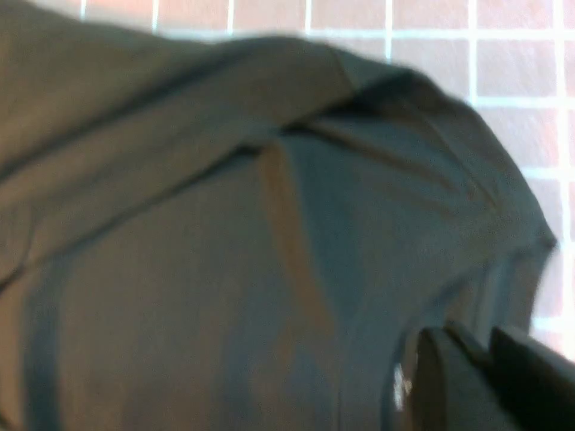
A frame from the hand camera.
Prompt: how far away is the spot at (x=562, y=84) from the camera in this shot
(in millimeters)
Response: Around 306 millimeters

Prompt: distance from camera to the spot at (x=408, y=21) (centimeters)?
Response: Around 32.1 centimeters

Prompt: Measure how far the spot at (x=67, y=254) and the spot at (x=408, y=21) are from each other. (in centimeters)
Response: Around 24.5 centimeters

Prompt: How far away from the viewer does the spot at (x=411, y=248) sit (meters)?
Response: Around 0.299 meters

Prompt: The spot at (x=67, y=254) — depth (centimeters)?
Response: Around 32.5 centimeters

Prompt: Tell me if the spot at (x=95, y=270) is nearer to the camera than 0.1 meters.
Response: No

